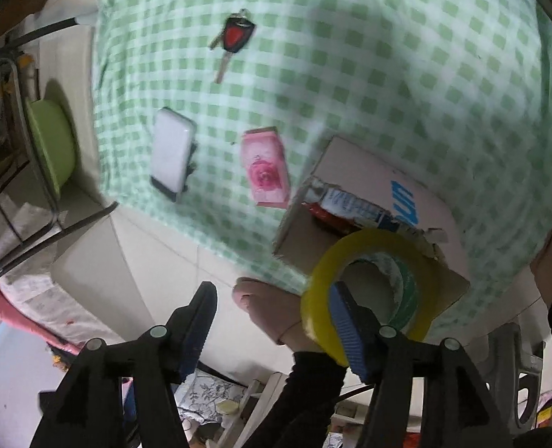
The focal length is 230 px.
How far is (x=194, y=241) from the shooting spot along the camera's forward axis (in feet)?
1.33

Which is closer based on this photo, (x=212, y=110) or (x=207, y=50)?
(x=207, y=50)

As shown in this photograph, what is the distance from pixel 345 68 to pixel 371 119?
5.1 centimetres

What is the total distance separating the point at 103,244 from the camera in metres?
0.55

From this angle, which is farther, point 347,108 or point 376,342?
point 347,108

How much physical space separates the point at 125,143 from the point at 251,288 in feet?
1.11

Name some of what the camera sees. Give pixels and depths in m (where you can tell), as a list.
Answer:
- pink box (265, 168): 0.243 m
- green checked cloth (409, 70): 0.137 m
- yellow tape roll (371, 247): 0.164 m
- red heart fob (235, 36): 0.169 m
- open cardboard box (367, 171): 0.170 m
- green bowl (54, 145)

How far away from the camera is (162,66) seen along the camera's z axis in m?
0.22

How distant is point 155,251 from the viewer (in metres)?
0.53

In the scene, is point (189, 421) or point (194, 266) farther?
point (189, 421)

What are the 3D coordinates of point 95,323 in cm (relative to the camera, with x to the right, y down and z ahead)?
(-63.6, 34.6, 57.9)

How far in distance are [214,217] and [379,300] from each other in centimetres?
25.5

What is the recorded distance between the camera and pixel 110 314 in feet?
2.22

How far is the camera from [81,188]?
523mm

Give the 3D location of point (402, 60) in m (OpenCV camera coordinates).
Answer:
(0.104, -0.134, 0.134)

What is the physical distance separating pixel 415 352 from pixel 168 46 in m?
0.34

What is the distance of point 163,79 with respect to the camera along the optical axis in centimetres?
22.8

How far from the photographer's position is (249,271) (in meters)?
0.40
